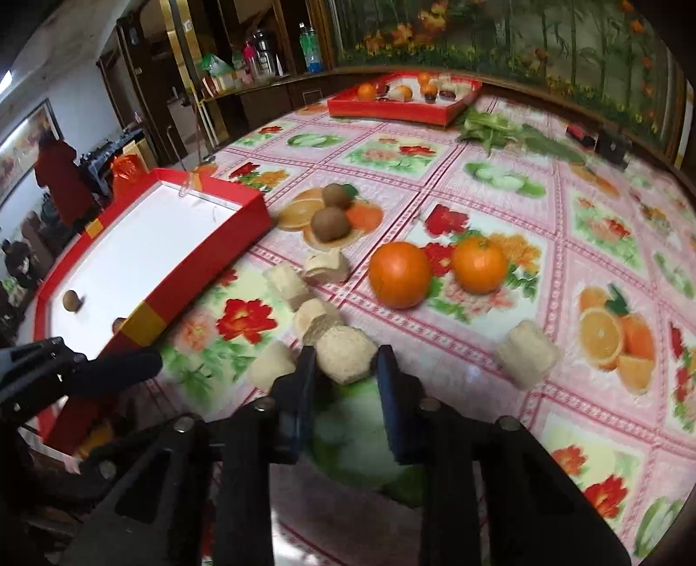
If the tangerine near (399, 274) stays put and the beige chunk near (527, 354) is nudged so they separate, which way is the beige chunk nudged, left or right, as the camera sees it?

right

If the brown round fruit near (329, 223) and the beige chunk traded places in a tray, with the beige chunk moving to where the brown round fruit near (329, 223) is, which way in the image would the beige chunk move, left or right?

left

